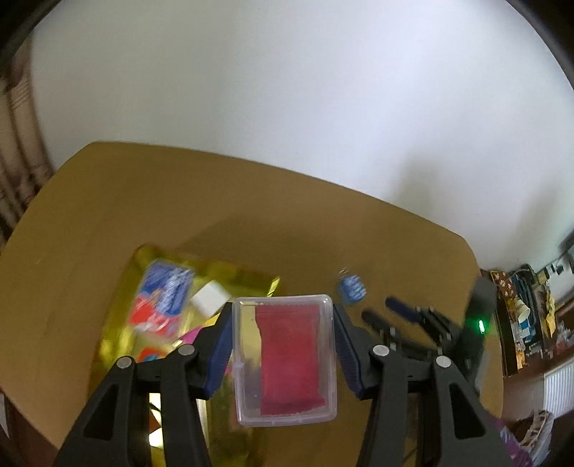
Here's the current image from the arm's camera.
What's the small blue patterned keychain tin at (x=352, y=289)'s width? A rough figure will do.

around 0.04 m

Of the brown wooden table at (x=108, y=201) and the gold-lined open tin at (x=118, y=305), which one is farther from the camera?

the brown wooden table

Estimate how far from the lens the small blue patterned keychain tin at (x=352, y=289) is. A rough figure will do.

around 0.33 m

